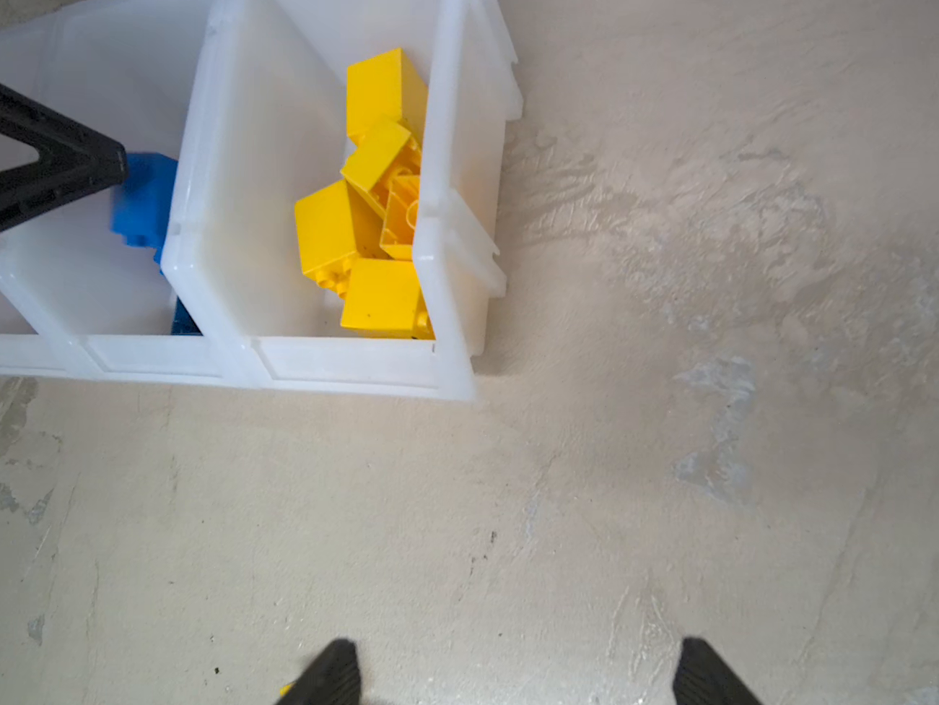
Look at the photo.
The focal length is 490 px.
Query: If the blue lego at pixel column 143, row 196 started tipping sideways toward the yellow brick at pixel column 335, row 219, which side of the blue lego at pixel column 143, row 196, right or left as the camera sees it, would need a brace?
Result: right
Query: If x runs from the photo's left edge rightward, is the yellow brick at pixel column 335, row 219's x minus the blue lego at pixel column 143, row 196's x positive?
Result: yes
